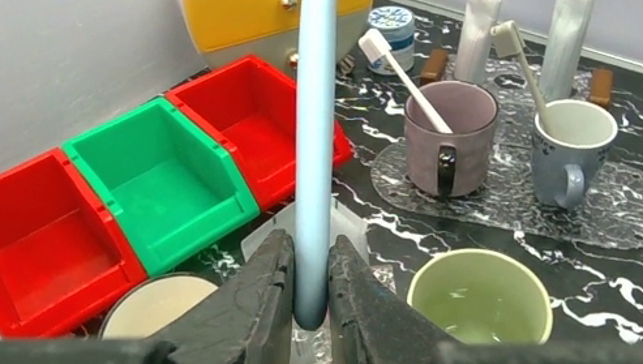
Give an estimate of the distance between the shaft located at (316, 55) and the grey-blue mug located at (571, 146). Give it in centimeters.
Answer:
My estimate is 40.3 cm.
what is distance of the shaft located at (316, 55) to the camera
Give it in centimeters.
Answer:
I'd estimate 13.7 cm.
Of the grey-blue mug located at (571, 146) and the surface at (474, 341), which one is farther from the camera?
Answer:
It would be the grey-blue mug located at (571, 146).
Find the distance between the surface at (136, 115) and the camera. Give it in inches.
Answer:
About 23.6 in.
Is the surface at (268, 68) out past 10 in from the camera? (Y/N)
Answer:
Y
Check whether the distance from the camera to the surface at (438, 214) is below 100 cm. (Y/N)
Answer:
Y
